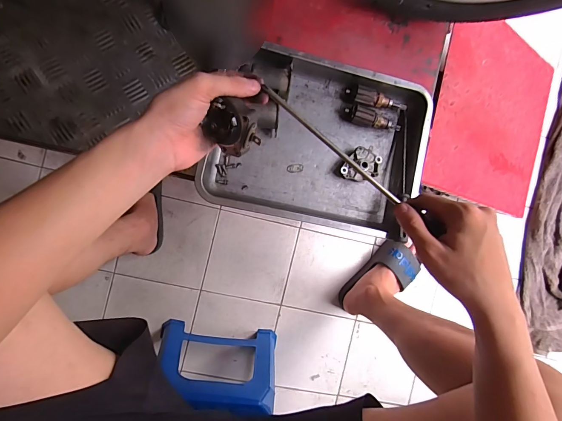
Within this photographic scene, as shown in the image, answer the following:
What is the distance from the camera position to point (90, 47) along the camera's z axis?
1.792 feet

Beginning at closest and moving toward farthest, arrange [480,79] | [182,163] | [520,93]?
[182,163]
[480,79]
[520,93]

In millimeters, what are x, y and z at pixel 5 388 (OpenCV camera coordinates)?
(-230, 149, 267)

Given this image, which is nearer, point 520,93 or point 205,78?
point 205,78

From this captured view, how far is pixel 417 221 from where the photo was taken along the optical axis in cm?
30.2

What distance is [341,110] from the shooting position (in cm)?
60.4

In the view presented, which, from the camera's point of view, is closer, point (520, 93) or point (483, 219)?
point (483, 219)

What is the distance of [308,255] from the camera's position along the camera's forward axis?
31.53 inches

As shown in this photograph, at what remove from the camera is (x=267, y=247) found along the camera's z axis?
2.567 ft

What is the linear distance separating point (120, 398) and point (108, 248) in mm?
227

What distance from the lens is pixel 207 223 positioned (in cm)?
76.3

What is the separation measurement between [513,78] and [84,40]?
0.920 m

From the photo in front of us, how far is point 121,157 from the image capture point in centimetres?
25.9

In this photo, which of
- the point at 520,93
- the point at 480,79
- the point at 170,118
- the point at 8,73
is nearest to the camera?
the point at 170,118

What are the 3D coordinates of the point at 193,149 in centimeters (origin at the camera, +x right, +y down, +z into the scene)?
(-8.5, -5.9, 30.8)

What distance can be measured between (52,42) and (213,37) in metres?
0.266

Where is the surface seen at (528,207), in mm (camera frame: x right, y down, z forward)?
(682, -7, 877)

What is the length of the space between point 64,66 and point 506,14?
0.763 m

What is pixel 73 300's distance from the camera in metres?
0.704

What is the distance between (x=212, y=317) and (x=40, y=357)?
0.500 meters

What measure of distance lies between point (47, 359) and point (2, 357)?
0.039m

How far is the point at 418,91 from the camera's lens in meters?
0.589

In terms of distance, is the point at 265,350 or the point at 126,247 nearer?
the point at 126,247
